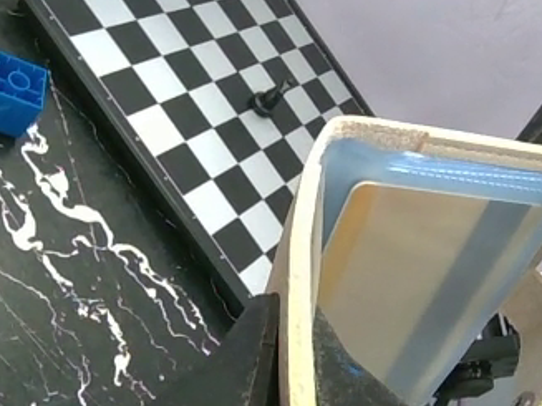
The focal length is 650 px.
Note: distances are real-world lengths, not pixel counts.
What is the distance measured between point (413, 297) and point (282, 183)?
39.2 cm

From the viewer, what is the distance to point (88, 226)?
448 millimetres

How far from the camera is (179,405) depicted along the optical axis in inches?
3.29

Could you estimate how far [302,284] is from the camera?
0.112m

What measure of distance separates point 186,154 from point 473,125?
0.346 m

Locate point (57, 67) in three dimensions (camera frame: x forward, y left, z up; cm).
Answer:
(48.9, 15.7, 10.0)

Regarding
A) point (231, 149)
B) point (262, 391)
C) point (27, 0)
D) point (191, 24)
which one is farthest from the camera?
point (191, 24)

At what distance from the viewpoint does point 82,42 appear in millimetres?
491

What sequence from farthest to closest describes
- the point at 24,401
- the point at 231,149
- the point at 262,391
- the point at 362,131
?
the point at 231,149
the point at 24,401
the point at 362,131
the point at 262,391

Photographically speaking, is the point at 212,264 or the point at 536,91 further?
the point at 536,91

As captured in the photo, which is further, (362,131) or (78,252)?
(78,252)

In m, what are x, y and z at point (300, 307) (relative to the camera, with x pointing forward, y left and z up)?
(0.108, -0.005, -0.017)

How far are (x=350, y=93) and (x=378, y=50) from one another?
0.065 metres

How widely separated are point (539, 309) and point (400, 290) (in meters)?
0.048

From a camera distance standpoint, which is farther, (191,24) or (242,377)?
(191,24)

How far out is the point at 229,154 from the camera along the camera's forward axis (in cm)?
53.8

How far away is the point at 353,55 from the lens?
2.442 feet

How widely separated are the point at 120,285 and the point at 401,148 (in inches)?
13.14

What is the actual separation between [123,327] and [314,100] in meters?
0.323

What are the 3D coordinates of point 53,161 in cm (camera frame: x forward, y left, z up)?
(45.3, 14.9, 2.8)

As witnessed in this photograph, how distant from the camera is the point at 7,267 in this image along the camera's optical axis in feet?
1.306

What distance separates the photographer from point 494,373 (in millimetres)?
464

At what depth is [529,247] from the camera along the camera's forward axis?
0.549 ft
